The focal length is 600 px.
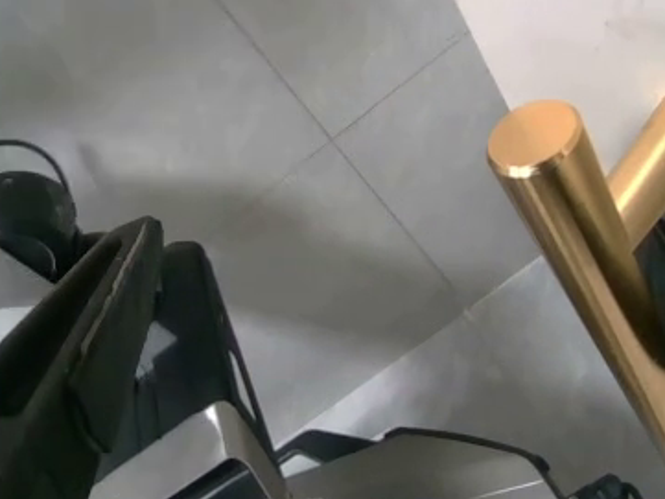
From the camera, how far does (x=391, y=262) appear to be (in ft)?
2.62

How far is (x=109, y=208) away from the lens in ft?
2.09

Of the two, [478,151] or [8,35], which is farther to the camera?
[478,151]

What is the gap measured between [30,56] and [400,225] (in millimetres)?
442

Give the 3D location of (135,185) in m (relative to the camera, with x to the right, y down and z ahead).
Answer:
(-0.202, -0.067, 0.629)

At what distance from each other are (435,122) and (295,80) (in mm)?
173

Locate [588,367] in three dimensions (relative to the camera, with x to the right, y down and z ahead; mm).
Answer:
(330, 151, 760)

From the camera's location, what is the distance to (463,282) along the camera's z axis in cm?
85.7

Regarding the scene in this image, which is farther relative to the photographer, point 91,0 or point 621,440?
point 621,440

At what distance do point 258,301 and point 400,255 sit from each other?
194 millimetres

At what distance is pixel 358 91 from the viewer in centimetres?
61.1

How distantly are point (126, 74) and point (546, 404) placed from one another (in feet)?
2.04

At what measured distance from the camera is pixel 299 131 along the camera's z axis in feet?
2.05

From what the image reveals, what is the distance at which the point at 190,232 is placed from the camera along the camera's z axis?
26.83 inches

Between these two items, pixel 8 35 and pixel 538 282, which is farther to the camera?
pixel 538 282

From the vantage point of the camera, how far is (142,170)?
0.62 metres

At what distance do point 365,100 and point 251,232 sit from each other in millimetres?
206

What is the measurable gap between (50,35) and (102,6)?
0.05m

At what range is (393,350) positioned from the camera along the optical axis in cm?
91.8

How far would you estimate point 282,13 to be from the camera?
531 mm

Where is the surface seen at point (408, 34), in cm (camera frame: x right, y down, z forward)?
(7.3, -20.5, 57.2)
